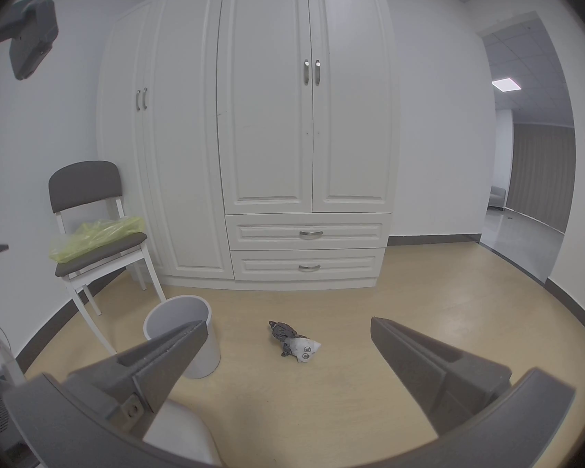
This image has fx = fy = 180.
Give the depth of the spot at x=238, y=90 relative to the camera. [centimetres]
58.4 centimetres

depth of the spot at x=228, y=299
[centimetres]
88.5 centimetres

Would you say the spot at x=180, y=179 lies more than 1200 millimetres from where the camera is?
nope

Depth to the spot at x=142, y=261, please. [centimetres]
87.6 centimetres

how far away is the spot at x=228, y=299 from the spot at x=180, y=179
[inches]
25.7 inches

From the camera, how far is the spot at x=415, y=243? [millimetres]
1481 millimetres

